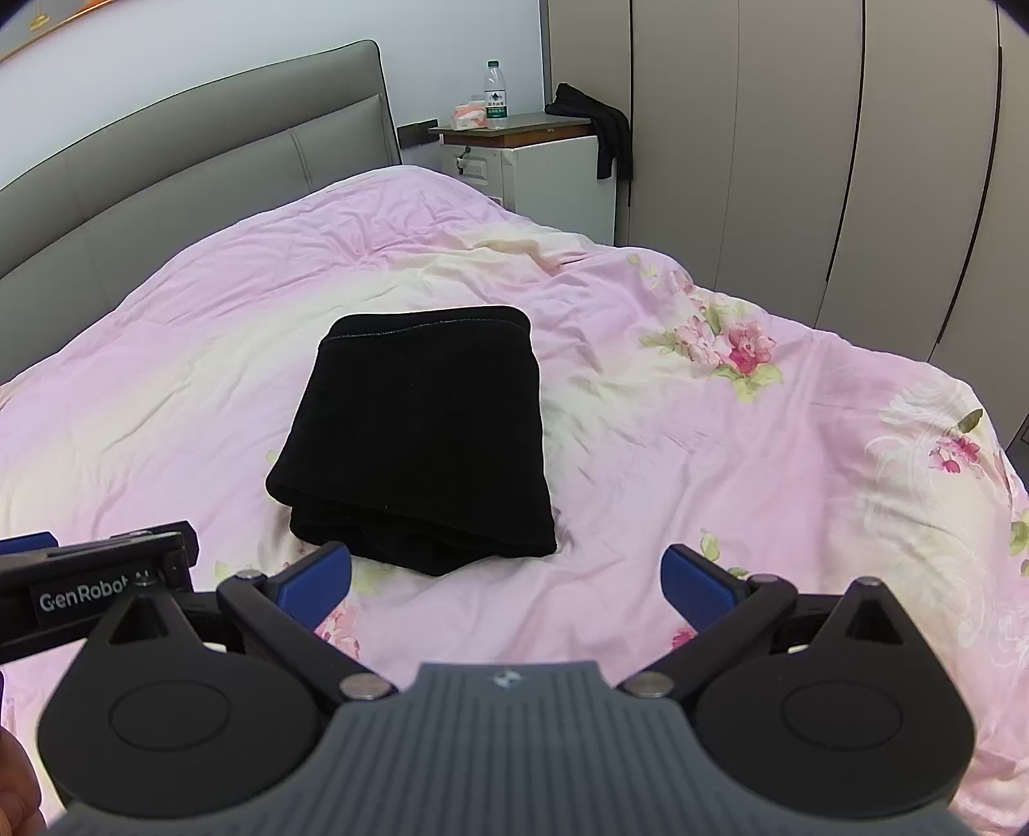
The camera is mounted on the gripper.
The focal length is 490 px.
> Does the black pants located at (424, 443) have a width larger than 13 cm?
Yes.
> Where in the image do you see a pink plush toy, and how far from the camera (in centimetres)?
No pink plush toy in view, so I can't say.
